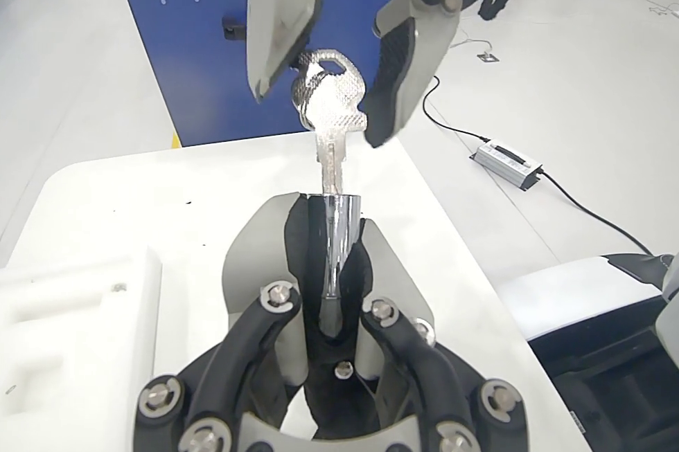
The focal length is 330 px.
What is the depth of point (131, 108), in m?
1.780
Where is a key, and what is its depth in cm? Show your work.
Location: (327, 99)
Opposite edges: (302, 122), (366, 121)
Size in pixels = sqrt((366 - 302)**2 + (122 - 121)**2) = 64 px
Real size ~ 2.2 cm
Distance = focal length * real size / size in pixels = 330 * 2.2 / 64 = 11.3 cm
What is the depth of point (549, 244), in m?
1.218
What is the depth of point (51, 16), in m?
2.820
